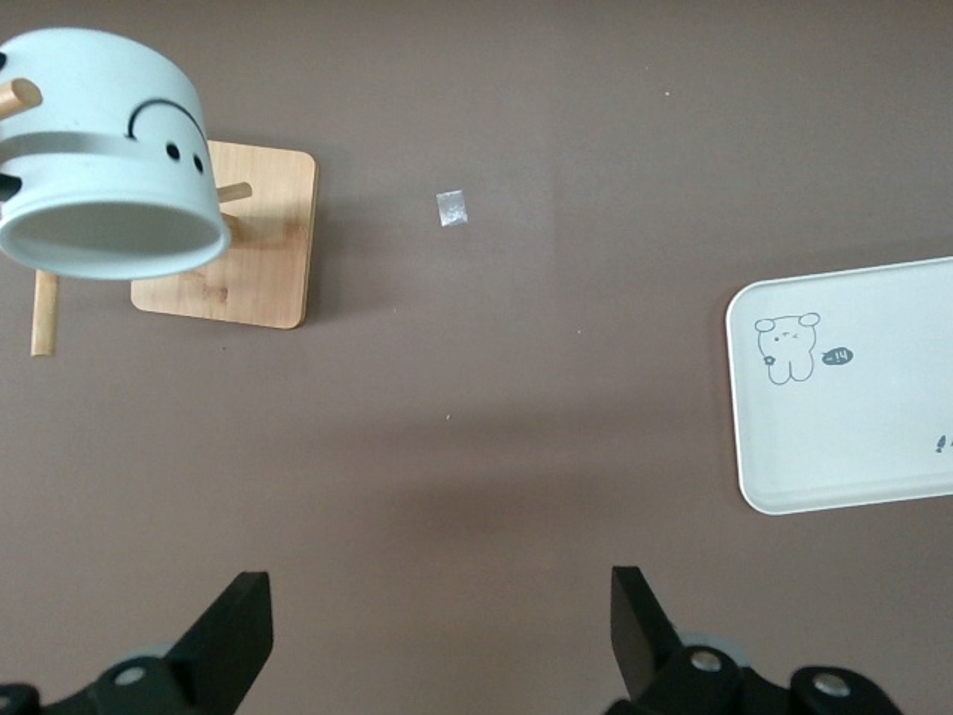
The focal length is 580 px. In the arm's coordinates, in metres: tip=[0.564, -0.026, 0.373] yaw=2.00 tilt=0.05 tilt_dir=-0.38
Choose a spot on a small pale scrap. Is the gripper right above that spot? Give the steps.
Small pale scrap: at (451, 204)
Spot straight below the gripper: (486, 380)
Offset right in the picture ≈ -0.029 m
Offset up in the picture ≈ 0.161 m
Picture right, in the arm's axes = (cos(yaw), sin(yaw)) = (cos(2.00), sin(2.00)) = (-0.416, 0.909)
Picture up, in the arm's axes = (-sin(yaw), cos(yaw)) = (-0.909, -0.416)
Move = offset right × picture right + offset up × picture up = -0.029 × (-0.416, 0.909) + 0.161 × (-0.909, -0.416) = (-0.134, -0.093) m
Goal = tip + move = (0.564, -0.026) + (-0.134, -0.093) = (0.430, -0.119) m
Length of the move = √((-0.134)² + (-0.093)²) = 0.163 m
Lined up (within 0.02 m)? 0.163 ≥ 0.02, so no
